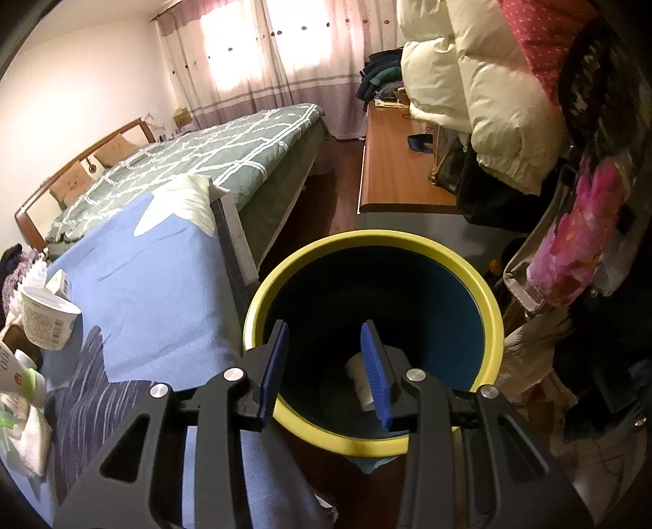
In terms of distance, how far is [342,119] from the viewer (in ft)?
7.908

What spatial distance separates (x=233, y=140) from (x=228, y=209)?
1118mm

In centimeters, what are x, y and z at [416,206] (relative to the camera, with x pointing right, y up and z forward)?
(21.6, 13.7, 54.2)

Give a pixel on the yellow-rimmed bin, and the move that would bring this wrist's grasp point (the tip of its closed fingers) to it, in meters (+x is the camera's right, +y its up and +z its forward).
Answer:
(421, 305), offset (0.122, -0.013, 0.166)

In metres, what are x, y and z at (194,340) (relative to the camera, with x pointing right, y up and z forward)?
(-0.093, -0.054, 0.158)

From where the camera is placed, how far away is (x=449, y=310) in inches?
10.04

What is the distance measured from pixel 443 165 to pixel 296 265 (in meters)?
0.483

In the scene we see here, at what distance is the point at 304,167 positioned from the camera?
146.9cm

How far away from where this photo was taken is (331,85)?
7.171 ft

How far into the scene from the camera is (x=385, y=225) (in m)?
0.582

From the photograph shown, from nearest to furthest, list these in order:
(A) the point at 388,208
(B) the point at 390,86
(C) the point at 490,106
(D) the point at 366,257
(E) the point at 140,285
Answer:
1. (C) the point at 490,106
2. (E) the point at 140,285
3. (D) the point at 366,257
4. (A) the point at 388,208
5. (B) the point at 390,86

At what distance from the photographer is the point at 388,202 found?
1.829 ft

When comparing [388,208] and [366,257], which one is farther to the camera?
[388,208]

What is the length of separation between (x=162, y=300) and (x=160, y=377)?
78 millimetres

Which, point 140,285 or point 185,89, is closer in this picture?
point 140,285

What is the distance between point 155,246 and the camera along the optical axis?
0.819 feet

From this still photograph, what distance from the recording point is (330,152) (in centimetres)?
253.3

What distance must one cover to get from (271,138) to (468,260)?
105.1 centimetres
